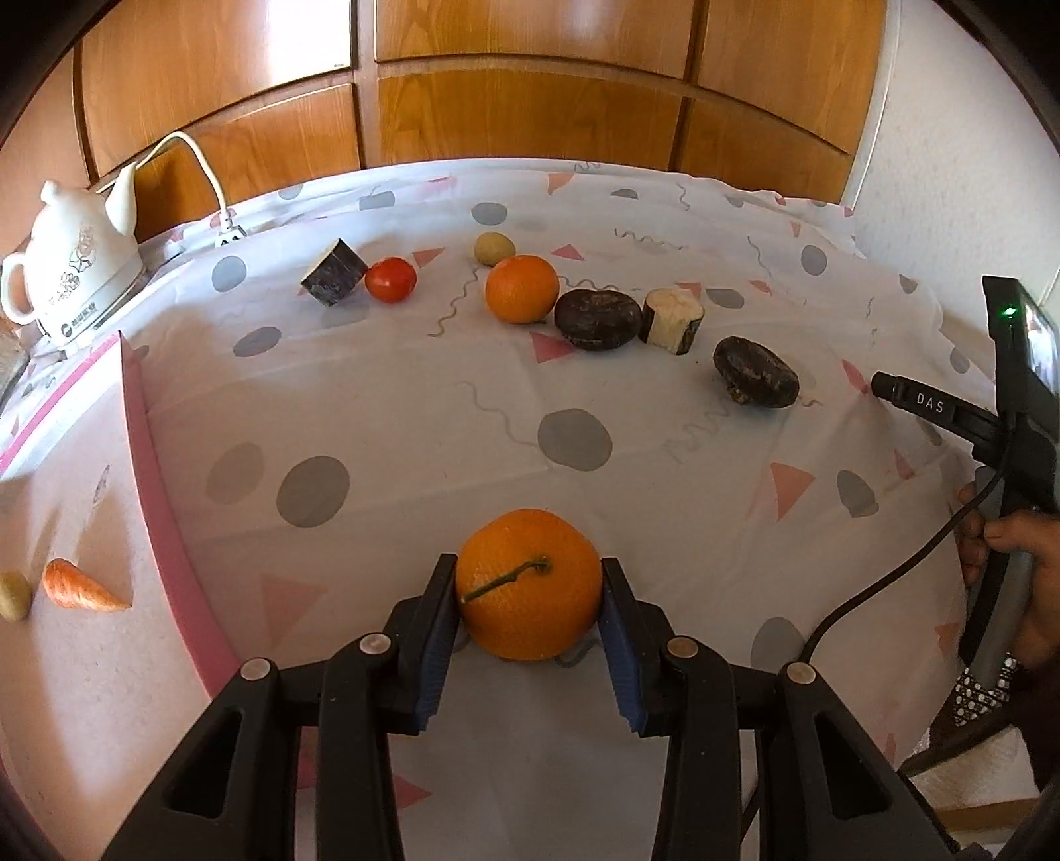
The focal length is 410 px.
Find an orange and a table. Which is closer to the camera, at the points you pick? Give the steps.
Orange: at (528, 583), depth ≈ 9.4 cm
Table: at (397, 411), depth ≈ 16.3 cm
Depths: 9.4 < 16.3
Closer: orange
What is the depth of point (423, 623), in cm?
8.0
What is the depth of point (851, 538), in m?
0.136
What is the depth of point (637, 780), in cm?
8.5
